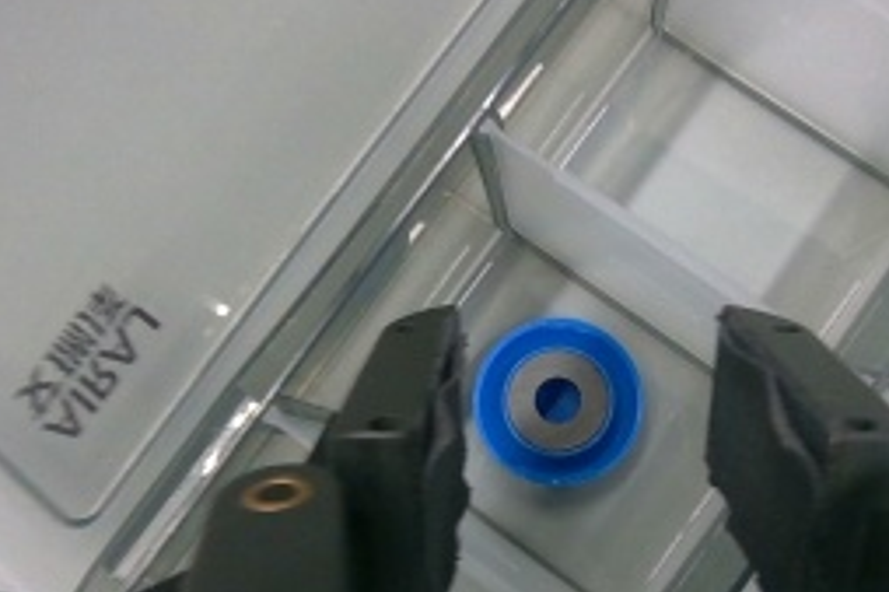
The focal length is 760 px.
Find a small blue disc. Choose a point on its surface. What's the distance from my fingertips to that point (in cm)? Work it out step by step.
Where the fingertips would meet: pixel (607, 416), depth ~ 11.2 cm
Small blue disc: pixel (558, 397), depth ~ 13.7 cm
Ahead = object depth - fingertip depth = 13.7 - 11.2 = 2.5 cm
Right of the fingertips ~ -0.7 cm
Down from the fingertips ~ -0.3 cm
Distance = sqrt(ahead**2 + right**2 + down**2) = sqrt(2.5**2 + (-0.7)**2 + (-0.3)**2) = 2.6 cm
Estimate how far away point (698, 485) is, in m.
0.139
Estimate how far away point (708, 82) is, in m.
0.145
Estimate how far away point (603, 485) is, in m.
0.139
